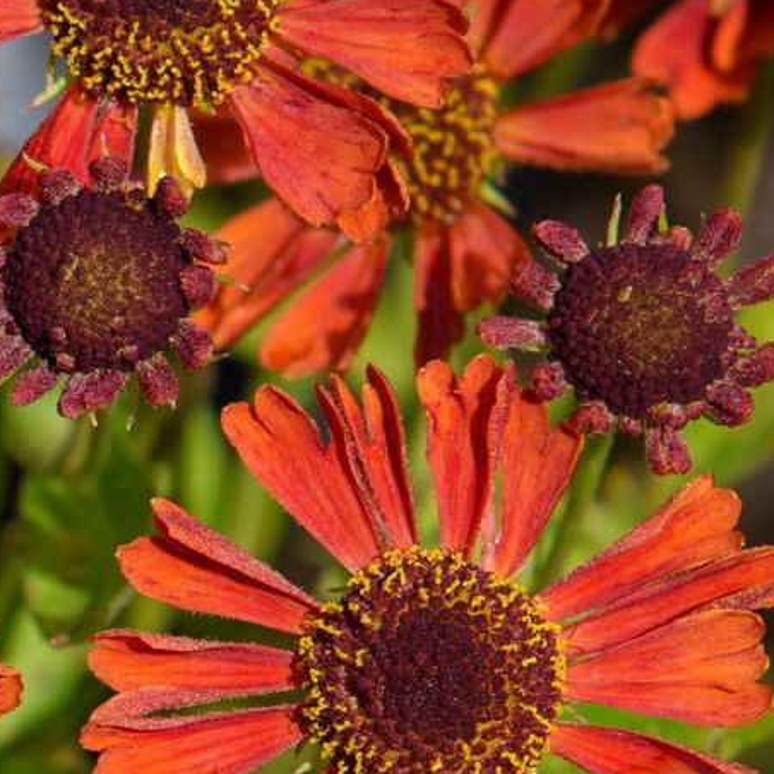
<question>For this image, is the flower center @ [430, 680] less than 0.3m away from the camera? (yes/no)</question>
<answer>Yes.</answer>
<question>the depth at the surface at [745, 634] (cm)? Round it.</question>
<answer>23cm.</answer>
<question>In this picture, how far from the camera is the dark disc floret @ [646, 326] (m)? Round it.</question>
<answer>0.23m.</answer>
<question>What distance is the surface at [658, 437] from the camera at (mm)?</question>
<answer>229mm.</answer>
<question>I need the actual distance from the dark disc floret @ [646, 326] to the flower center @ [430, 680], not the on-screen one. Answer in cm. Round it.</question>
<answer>3cm.</answer>
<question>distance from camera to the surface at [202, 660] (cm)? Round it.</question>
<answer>23cm.</answer>
